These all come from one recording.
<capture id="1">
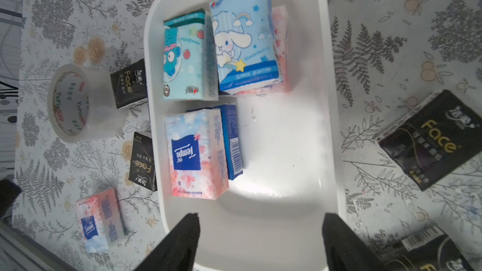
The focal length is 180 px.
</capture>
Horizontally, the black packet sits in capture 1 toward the right.
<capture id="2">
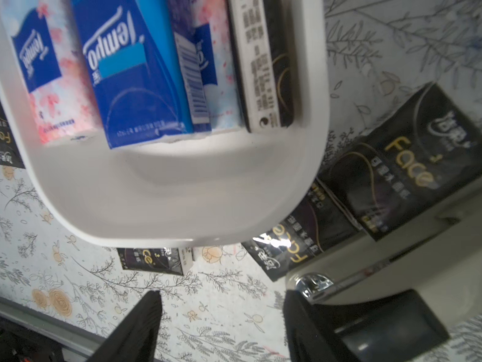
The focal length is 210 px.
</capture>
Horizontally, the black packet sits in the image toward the right.
